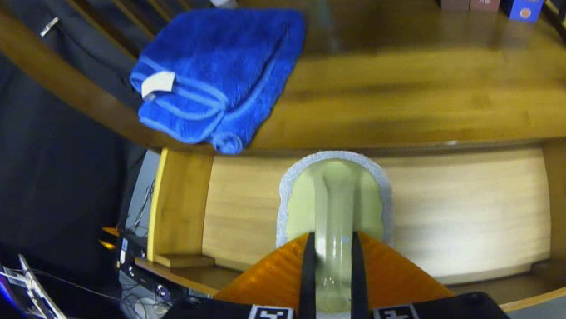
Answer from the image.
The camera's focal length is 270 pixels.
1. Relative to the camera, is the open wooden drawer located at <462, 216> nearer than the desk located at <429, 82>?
no
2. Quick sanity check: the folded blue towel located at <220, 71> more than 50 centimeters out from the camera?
no
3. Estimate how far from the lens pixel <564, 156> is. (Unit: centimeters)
It's about 17.9 centimeters away.
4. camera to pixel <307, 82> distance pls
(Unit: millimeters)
Estimated at 275 millimeters.
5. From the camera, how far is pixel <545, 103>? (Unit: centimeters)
Maybe 15.9 centimeters.
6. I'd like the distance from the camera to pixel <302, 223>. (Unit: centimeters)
The depth is 15.6 centimeters.
